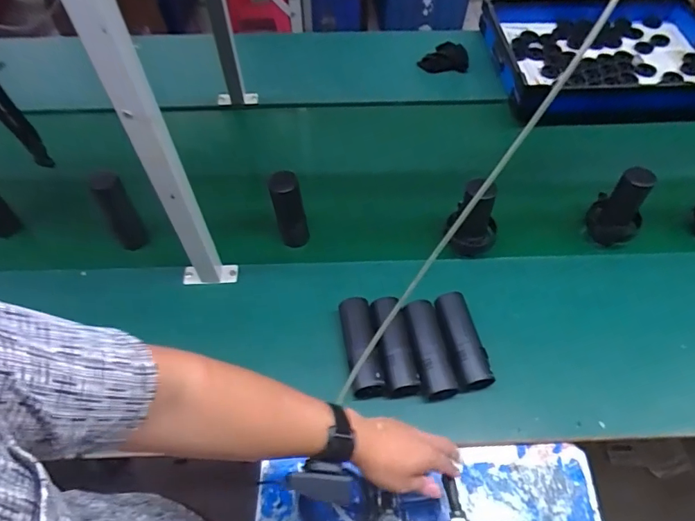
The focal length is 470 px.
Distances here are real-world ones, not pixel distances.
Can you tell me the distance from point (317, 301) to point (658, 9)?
149.7cm

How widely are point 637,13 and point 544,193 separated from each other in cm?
95.5

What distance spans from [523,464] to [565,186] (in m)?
0.57

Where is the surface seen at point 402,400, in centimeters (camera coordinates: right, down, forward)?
(9.0, 23.0, 76.6)

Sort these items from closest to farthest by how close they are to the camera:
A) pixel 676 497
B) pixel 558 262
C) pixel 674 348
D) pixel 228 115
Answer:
pixel 674 348 → pixel 558 262 → pixel 228 115 → pixel 676 497

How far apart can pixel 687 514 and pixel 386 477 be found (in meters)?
1.32

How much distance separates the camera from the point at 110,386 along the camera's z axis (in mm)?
344

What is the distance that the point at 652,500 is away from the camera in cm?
136.0

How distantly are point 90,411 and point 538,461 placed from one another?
2.154ft

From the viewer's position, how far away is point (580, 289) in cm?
90.0

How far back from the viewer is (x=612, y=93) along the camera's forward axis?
3.909ft

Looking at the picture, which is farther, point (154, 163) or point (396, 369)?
point (396, 369)

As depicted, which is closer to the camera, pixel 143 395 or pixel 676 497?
pixel 143 395

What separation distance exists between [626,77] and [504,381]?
39.19 inches

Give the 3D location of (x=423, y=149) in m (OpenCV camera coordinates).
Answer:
(0.214, -0.311, 1.311)

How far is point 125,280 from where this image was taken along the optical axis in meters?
0.90

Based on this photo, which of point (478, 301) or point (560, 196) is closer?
point (478, 301)

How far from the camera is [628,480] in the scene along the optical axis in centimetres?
139.4

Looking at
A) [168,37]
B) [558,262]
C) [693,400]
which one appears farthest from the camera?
[168,37]

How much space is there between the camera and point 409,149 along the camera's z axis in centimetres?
131.1

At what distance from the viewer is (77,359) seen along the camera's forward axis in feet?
1.07

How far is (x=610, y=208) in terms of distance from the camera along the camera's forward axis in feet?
3.04

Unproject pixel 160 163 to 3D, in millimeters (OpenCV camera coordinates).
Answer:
(-253, -132, 632)
